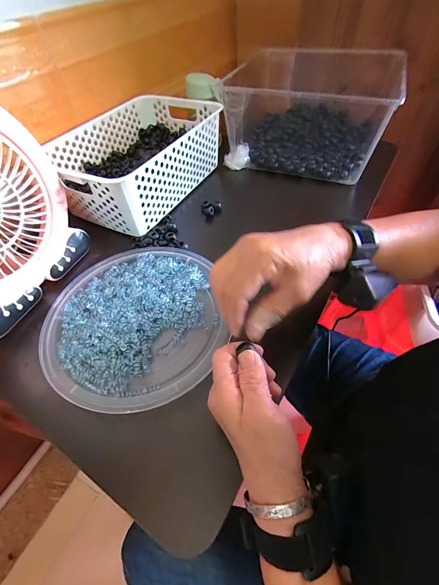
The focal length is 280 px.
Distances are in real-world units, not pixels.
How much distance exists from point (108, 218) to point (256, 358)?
0.35 m

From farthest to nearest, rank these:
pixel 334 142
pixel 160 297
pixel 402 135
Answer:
1. pixel 402 135
2. pixel 334 142
3. pixel 160 297

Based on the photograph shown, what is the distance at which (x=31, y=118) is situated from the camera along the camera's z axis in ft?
1.47

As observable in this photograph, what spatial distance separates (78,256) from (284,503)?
40.8 centimetres

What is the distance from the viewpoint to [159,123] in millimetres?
616

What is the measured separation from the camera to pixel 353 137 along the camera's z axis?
56.4 centimetres

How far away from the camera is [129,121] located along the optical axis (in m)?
0.59

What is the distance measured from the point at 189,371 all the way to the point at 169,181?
31.6 centimetres

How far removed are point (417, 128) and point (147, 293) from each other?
82.7 centimetres

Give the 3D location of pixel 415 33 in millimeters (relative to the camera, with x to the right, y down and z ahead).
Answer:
(399, -528, 563)

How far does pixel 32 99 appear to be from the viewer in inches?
17.19

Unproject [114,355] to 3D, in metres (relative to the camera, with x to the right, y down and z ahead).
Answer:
(-0.122, 0.073, 0.322)

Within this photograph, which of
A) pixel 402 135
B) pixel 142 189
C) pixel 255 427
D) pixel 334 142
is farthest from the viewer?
pixel 402 135

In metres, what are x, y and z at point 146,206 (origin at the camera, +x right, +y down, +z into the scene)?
(-0.115, -0.137, 0.437)

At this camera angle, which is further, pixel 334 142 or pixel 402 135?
pixel 402 135

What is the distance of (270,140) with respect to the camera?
2.050 feet

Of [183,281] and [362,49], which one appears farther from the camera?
[362,49]

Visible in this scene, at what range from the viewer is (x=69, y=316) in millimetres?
360

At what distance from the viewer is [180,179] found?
1.605 ft

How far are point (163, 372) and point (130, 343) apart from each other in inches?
2.14

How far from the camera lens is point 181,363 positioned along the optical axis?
318 millimetres

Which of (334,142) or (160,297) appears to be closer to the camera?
(160,297)

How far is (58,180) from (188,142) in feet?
0.70
